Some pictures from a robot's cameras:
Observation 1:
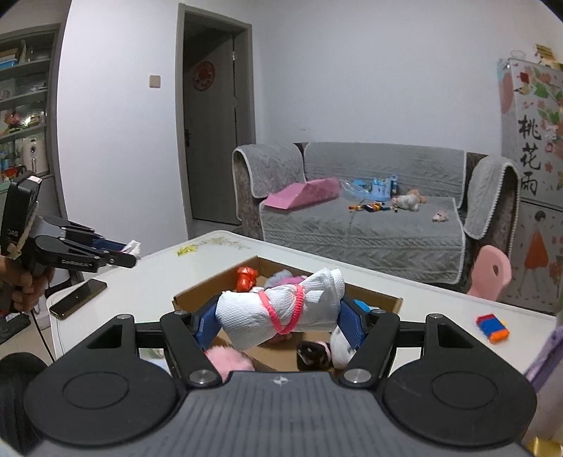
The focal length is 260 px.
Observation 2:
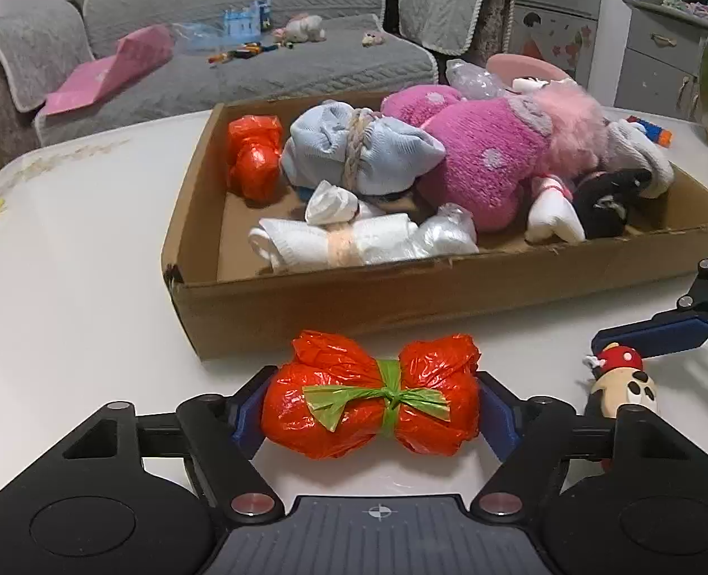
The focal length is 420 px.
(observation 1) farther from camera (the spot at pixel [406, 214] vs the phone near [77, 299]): the spot at pixel [406, 214]
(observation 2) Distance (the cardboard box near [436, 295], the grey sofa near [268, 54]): 1.135 metres
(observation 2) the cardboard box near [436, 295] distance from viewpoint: 0.163 metres
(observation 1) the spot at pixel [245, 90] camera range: 2.044 metres
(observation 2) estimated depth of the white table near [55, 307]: 0.204 metres
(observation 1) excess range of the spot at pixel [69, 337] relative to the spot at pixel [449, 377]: 0.306 metres
